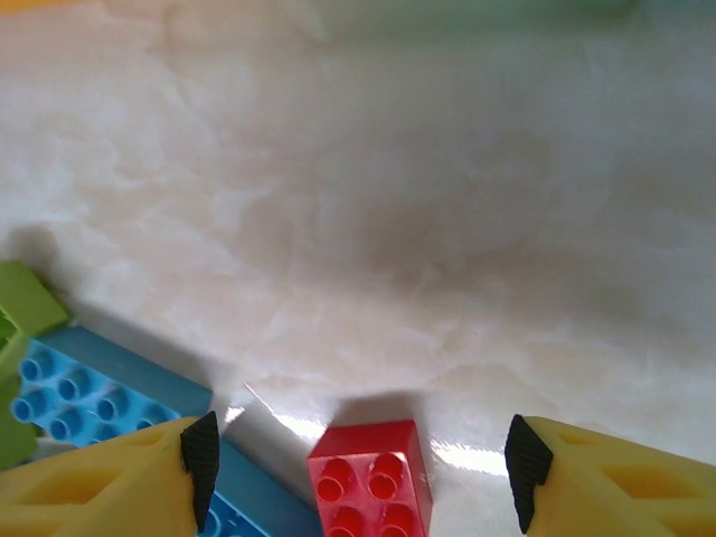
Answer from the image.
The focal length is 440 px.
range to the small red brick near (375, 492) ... 12.5 cm
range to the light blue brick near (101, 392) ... 14.8 cm
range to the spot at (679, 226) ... 11.8 cm
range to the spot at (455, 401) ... 13.9 cm
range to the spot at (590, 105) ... 11.9 cm
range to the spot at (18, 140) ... 16.6 cm
